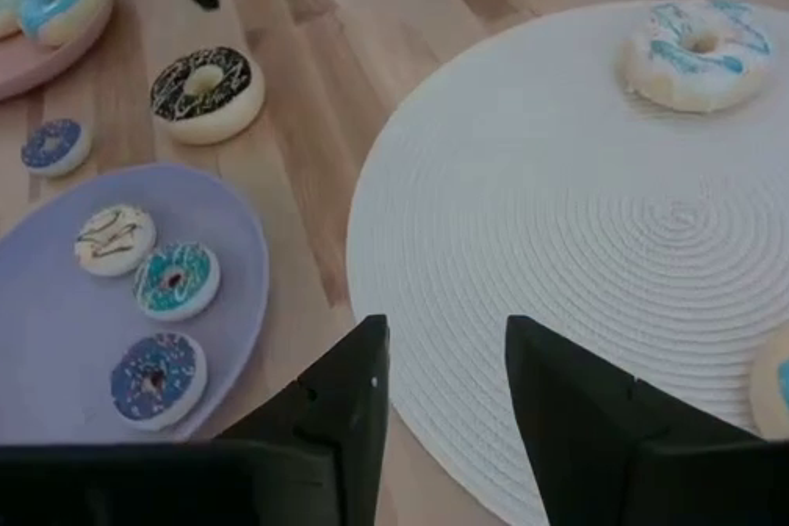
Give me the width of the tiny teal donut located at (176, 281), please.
2 in.

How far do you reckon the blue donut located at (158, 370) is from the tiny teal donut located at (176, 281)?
2 in.

